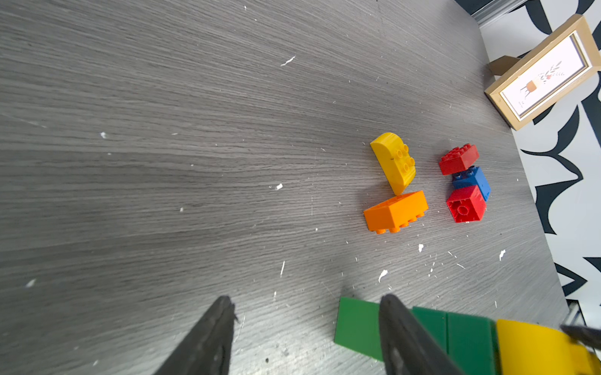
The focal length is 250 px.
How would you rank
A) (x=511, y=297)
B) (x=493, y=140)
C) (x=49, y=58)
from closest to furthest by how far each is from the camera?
(x=49, y=58), (x=511, y=297), (x=493, y=140)

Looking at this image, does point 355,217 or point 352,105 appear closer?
point 355,217

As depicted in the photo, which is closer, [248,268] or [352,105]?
[248,268]

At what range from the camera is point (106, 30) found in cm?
15.2

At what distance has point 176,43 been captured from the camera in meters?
0.176

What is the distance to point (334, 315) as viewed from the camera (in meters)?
0.209

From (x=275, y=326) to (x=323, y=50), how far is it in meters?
0.248

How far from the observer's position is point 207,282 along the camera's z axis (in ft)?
0.526

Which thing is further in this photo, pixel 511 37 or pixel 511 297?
pixel 511 37

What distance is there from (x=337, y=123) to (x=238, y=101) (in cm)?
10.6

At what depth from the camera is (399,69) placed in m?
0.358

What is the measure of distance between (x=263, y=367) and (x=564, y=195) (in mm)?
797

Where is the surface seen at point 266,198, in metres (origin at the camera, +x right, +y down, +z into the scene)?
(-0.026, 0.007, 0.194)

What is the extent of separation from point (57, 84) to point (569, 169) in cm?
90.6

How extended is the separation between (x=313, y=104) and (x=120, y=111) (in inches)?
6.11

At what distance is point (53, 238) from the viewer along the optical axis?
12.5cm

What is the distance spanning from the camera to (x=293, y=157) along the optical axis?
216 mm

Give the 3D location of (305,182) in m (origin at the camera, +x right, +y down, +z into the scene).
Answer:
(0.005, -0.005, 0.218)

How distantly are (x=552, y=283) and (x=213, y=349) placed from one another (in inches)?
28.44

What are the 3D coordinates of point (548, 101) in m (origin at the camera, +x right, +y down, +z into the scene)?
(0.592, -0.193, 0.587)

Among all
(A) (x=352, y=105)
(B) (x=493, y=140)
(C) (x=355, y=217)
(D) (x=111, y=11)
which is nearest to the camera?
(D) (x=111, y=11)

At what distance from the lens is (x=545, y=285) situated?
50.9 centimetres

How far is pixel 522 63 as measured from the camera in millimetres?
547
